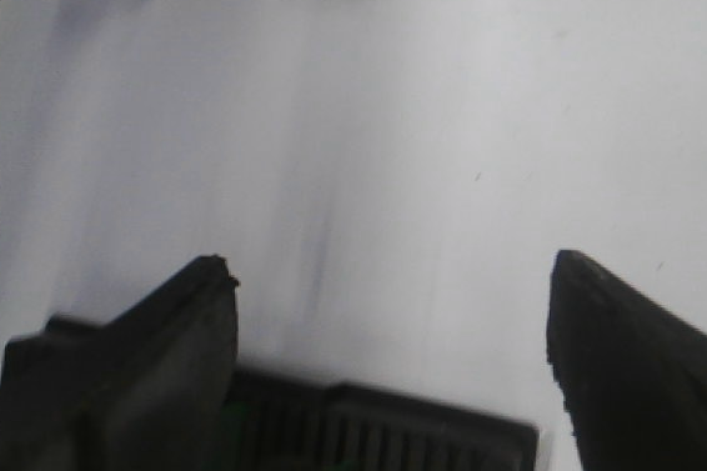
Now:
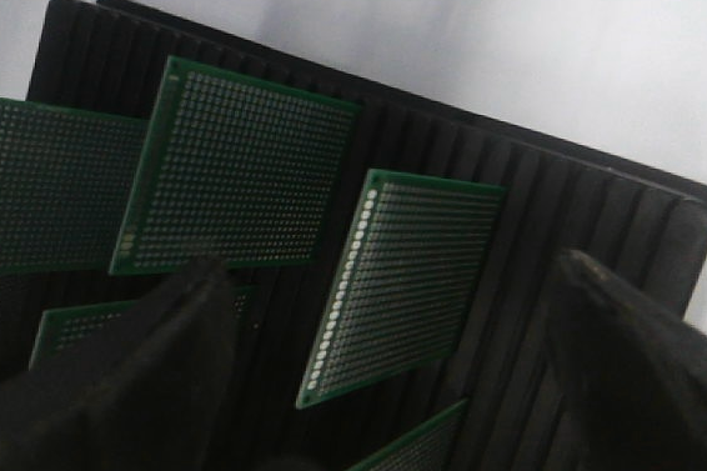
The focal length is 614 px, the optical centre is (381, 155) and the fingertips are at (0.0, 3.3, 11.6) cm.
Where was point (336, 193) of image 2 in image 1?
out of view
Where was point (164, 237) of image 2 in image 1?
out of view
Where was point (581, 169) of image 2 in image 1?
[412, 435]
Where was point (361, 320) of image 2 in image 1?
out of view
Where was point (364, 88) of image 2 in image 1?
[249, 385]
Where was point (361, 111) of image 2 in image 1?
[247, 412]
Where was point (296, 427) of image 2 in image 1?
out of view
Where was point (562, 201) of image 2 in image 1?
[403, 467]
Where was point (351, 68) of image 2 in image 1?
[243, 363]
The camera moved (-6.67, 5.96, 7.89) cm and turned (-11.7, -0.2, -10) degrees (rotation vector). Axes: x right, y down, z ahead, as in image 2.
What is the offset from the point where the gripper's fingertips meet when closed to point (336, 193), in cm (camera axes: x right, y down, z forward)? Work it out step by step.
Same point in image 1: out of view, so can't triangulate
Estimated depth ≈ 22.0 cm
Right of the camera = (x - centre x) * depth / focal length = (336 - 381) * 22.0 / 614 = -1.6 cm
Down from the camera = (y - centre y) * depth / focal length = (193 - 155) * 22.0 / 614 = 1.4 cm
Offset = (right, down, depth) - fingertips = (-1.6, 1.4, 22.0) - (0.0, 3.3, 11.6) = (-1.6, -1.9, 10.4) cm
Between the fingers? no
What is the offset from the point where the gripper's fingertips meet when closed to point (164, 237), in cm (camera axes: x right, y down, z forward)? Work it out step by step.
Same point in image 1: out of view, so can't triangulate
Estimated depth ≈ 16.8 cm
Right of the camera = (x - centre x) * depth / focal length = (164 - 381) * 16.8 / 614 = -5.9 cm
Down from the camera = (y - centre y) * depth / focal length = (237 - 155) * 16.8 / 614 = 2.2 cm
Offset = (right, down, depth) - fingertips = (-5.9, 2.2, 16.8) - (0.0, 3.3, 11.6) = (-5.9, -1.1, 5.2) cm
Between the fingers? no
